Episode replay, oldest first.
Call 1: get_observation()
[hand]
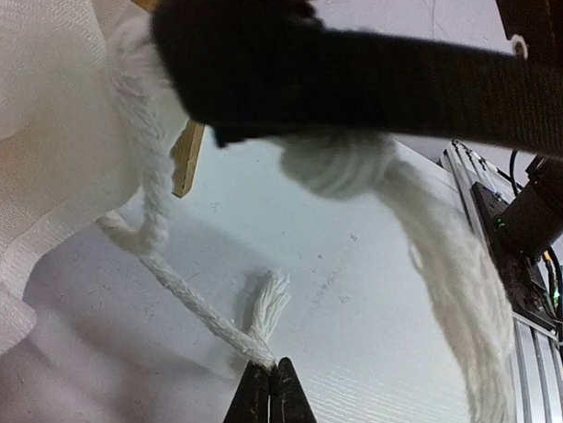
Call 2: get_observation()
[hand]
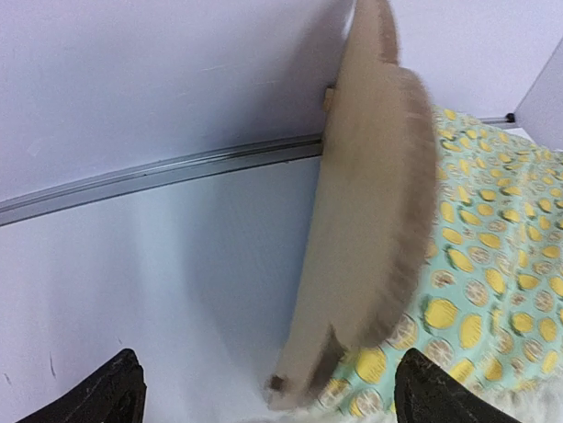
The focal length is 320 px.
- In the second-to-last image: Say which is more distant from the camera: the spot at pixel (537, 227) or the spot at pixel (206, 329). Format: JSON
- {"answer": "spot at pixel (537, 227)"}
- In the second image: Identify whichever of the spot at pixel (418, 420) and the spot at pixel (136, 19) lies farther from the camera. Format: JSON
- {"answer": "spot at pixel (136, 19)"}
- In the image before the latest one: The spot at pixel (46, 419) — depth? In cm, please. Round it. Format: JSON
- {"answer_cm": 7}
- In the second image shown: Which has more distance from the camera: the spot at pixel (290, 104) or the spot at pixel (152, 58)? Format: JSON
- {"answer": "spot at pixel (290, 104)"}
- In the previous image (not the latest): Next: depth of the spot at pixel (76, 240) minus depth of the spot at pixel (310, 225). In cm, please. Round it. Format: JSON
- {"answer_cm": -7}
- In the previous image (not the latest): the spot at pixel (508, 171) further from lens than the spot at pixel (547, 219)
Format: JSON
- {"answer": true}
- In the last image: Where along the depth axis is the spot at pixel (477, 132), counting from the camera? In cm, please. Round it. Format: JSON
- {"answer_cm": 35}
